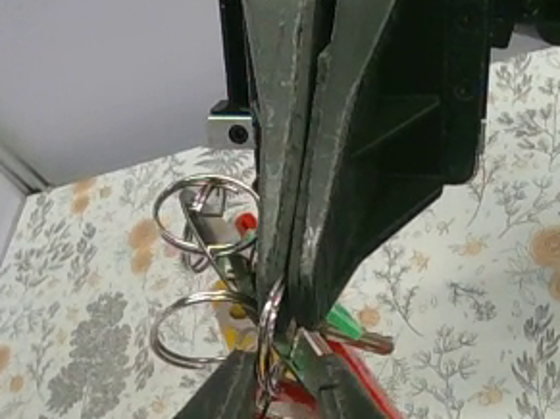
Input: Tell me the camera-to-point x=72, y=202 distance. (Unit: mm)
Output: 961 millimeters
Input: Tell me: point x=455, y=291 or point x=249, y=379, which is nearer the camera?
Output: point x=249, y=379
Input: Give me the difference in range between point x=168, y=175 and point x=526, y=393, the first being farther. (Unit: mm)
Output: 367 millimeters
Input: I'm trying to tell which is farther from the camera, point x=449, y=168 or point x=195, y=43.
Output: point x=195, y=43
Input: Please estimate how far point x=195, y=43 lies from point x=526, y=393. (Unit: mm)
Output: 530 millimeters
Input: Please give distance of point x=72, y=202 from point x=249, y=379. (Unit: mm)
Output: 875 millimeters
